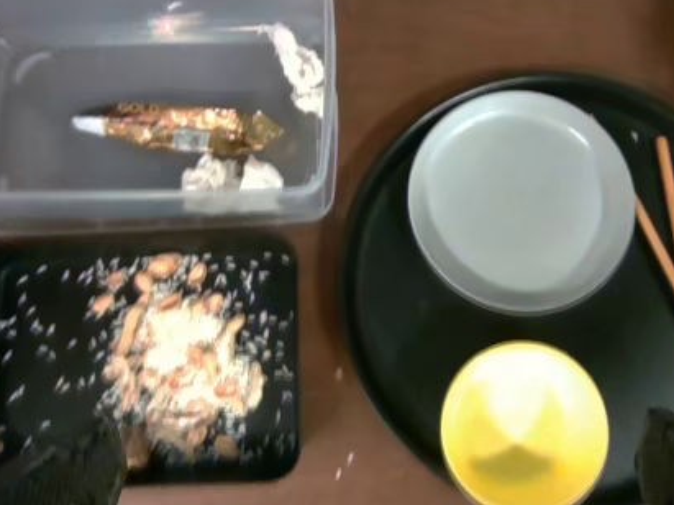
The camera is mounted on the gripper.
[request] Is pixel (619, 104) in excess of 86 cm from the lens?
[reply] No.
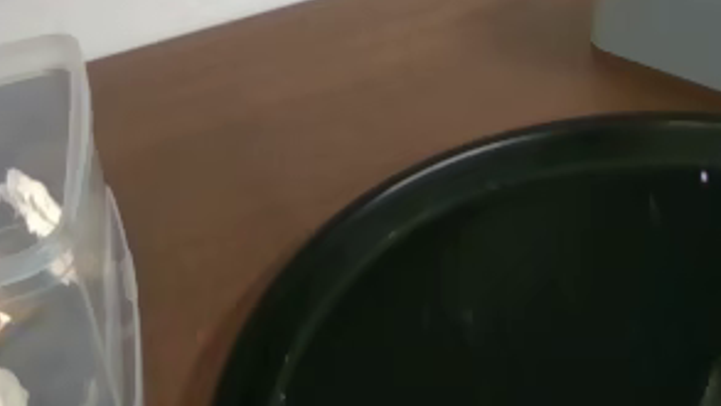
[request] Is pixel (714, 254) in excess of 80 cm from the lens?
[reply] No.
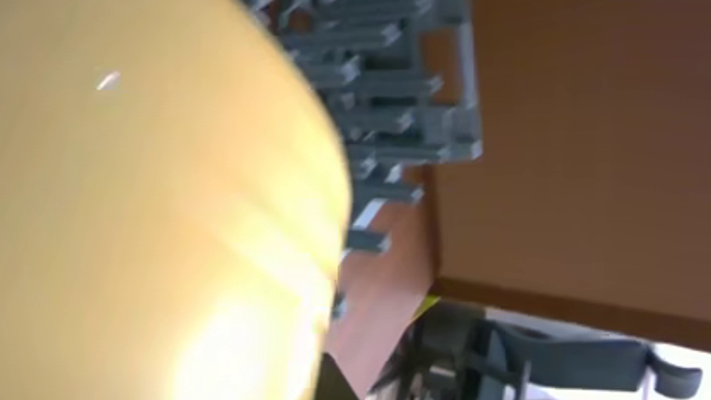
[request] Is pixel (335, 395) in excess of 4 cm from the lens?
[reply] Yes.
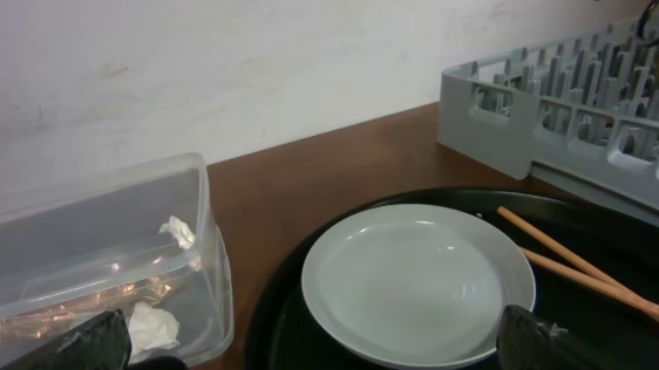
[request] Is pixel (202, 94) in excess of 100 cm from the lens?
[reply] No.
